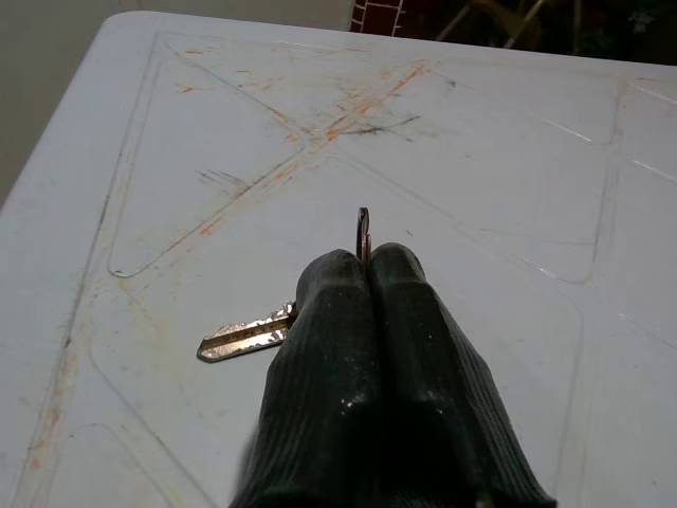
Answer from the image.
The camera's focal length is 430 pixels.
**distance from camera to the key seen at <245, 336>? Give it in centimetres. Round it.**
11

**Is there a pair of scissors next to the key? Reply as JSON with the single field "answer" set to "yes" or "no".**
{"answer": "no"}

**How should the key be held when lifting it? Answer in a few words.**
Pinch it firmly by its flat sides.

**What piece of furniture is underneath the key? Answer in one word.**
Table

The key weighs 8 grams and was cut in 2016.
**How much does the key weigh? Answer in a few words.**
8 grams

